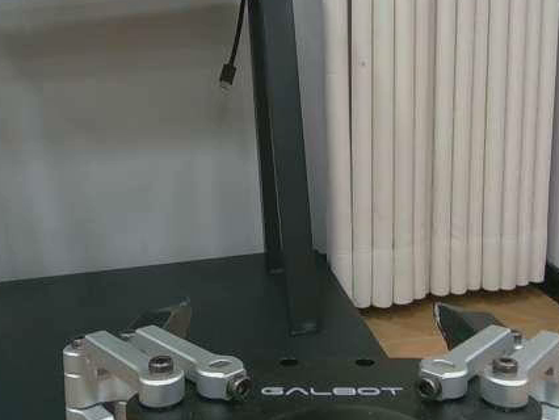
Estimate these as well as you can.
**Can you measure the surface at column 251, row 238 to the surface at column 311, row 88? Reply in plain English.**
The real-world distance between the surface at column 251, row 238 and the surface at column 311, row 88 is approximately 30.1 cm.

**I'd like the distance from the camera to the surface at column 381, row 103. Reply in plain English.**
The camera sees the surface at column 381, row 103 at a depth of 77.5 cm.

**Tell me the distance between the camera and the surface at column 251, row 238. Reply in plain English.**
The camera is separated from the surface at column 251, row 238 by 98.0 cm.

